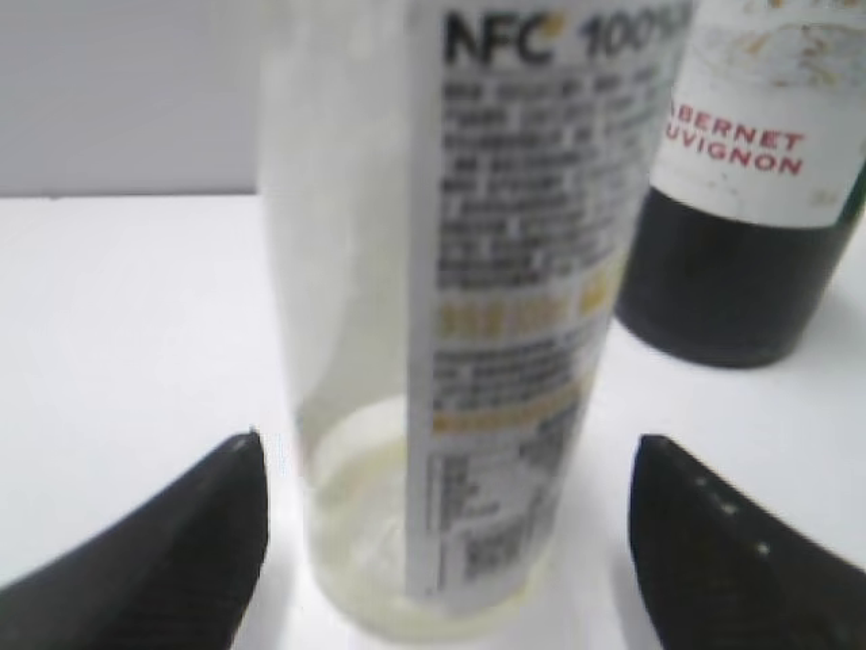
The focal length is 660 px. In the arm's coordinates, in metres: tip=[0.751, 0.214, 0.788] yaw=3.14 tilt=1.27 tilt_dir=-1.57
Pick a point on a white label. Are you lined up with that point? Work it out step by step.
White label: pixel (765, 136)
Going straight down, the gripper lands at: (445, 579)
Error right in the picture ≈ 0.072 m
Error up in the picture ≈ 0.071 m
Picture right, in the arm's axes = (cos(yaw), sin(yaw)) = (cos(3.14), sin(3.14)) = (-1.000, 0.002)
Picture up, in the arm's axes = (-sin(yaw), cos(yaw)) = (-0.002, -1.000)
Move = error right × picture right + error up × picture up = 0.072 × (-1.000, 0.002) + 0.071 × (-0.002, -1.000) = (-0.072, -0.071) m
Target = tip + move = (0.751, 0.214) + (-0.072, -0.071) = (0.679, 0.143) m
Length of the move = √((-0.072)² + (-0.071)²) = 0.101 m
Lined up (within 0.02 m)? 0.101 ≥ 0.02, so no
